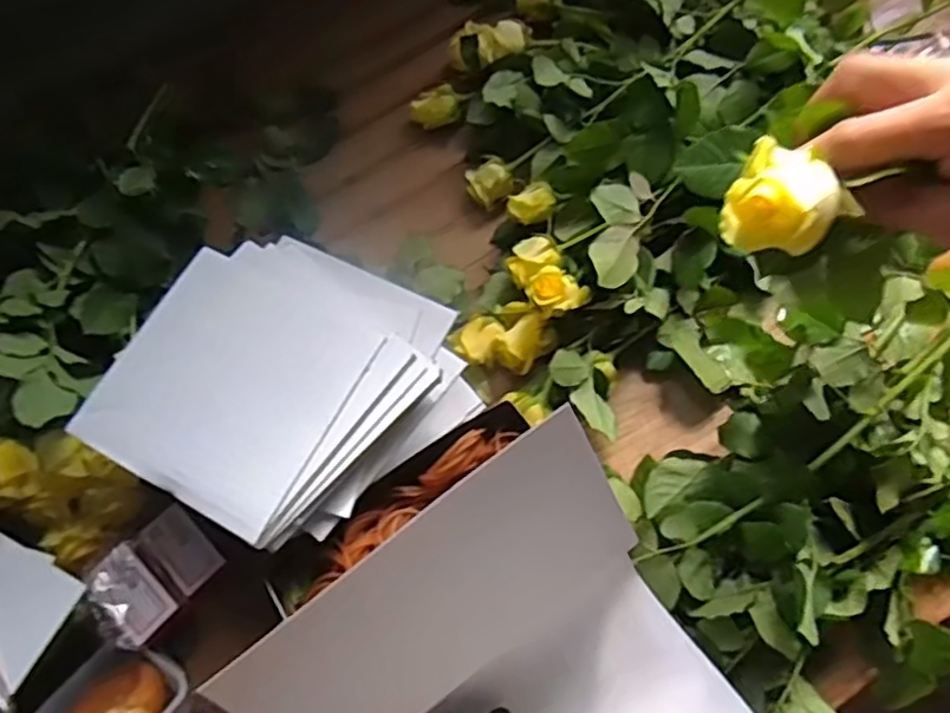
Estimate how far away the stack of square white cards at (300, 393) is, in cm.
49.7
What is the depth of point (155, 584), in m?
0.54
